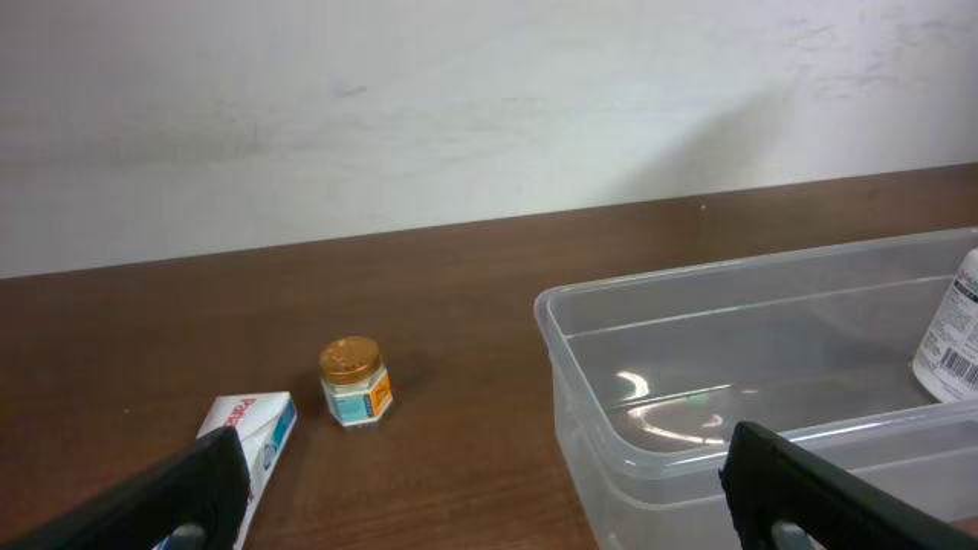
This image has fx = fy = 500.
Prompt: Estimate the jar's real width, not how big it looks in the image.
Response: 4.1 centimeters

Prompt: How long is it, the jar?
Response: 5.9 centimeters

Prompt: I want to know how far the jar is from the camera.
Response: 31.8 centimeters

